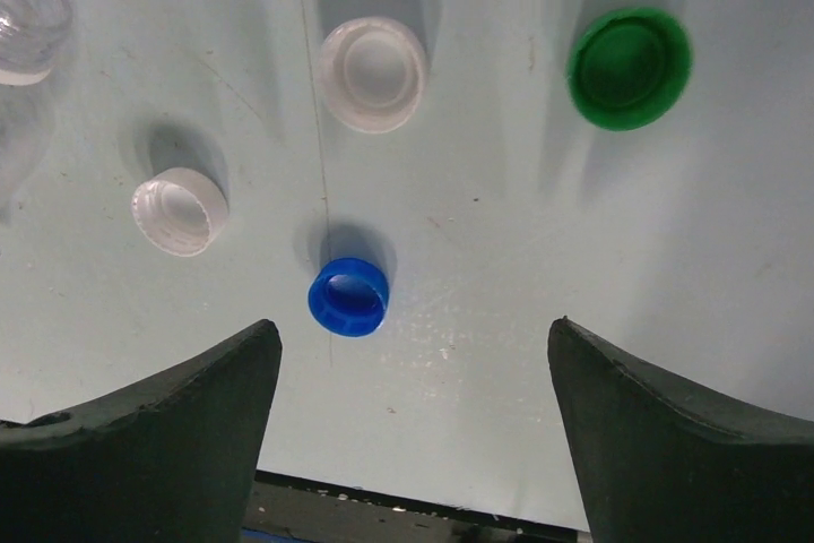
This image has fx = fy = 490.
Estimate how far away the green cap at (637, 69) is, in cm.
12.2
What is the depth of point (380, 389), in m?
0.23
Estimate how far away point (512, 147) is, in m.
0.15
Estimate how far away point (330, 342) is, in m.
0.21
